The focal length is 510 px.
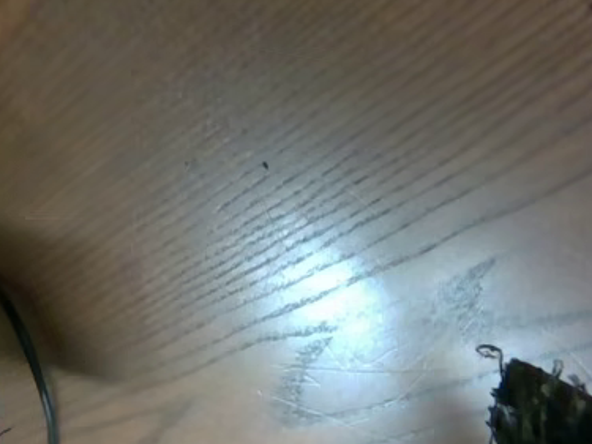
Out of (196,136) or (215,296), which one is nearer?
(196,136)

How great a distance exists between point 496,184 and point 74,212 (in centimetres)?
17.3

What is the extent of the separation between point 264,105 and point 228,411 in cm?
15.7

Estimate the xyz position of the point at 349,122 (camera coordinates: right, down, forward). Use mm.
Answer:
(19, -37, 197)

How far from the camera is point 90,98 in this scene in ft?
0.639

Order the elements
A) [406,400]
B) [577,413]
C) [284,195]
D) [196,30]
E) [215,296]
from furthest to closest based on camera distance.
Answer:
[406,400] > [215,296] > [284,195] > [196,30] > [577,413]

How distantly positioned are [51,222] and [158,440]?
134mm

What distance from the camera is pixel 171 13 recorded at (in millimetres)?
182

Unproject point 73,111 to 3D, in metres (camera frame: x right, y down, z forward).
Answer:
(-0.090, -0.045, 0.197)

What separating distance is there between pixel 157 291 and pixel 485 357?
150 millimetres

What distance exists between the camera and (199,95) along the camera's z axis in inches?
7.62

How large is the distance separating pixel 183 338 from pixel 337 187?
10.4cm

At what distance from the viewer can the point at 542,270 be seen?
0.220 metres

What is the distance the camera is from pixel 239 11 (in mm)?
181

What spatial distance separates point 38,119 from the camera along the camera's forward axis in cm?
19.8

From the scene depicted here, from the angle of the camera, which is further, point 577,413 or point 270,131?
point 270,131

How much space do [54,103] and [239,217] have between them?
88mm

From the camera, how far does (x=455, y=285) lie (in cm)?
22.4

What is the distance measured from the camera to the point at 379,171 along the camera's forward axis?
205 millimetres

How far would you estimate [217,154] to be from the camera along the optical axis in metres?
0.203

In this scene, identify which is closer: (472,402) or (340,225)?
(340,225)

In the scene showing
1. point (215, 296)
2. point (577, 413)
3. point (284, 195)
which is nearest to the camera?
point (577, 413)

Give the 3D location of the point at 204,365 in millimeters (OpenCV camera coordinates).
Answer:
(-45, 70, 247)
